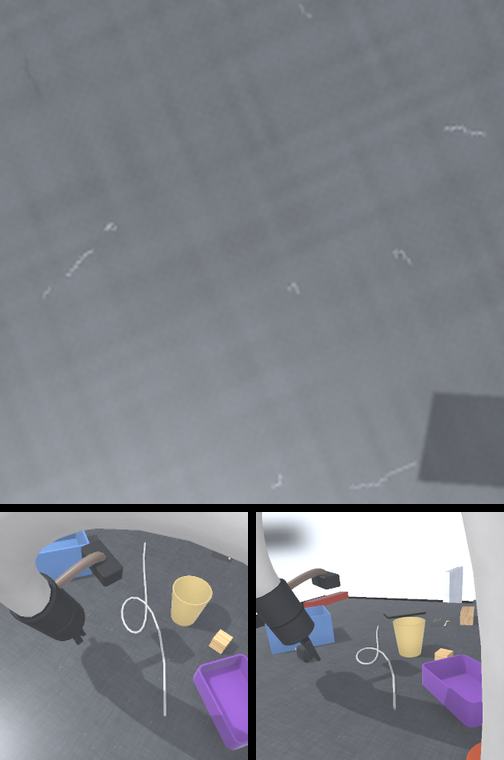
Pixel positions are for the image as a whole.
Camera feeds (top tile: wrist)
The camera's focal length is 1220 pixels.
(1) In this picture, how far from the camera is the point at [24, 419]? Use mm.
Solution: The point at [24, 419] sits 196 millimetres from the camera.
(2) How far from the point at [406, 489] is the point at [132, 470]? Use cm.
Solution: The actual distance between the point at [132, 470] and the point at [406, 489] is close to 4.2 centimetres.
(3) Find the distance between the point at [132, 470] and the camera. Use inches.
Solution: The point at [132, 470] has a depth from the camera of 7.6 inches.
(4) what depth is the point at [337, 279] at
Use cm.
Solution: The distance between the lens and the point at [337, 279] is 18.6 centimetres.
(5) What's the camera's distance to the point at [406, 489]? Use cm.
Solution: The point at [406, 489] sits 18.3 centimetres from the camera.
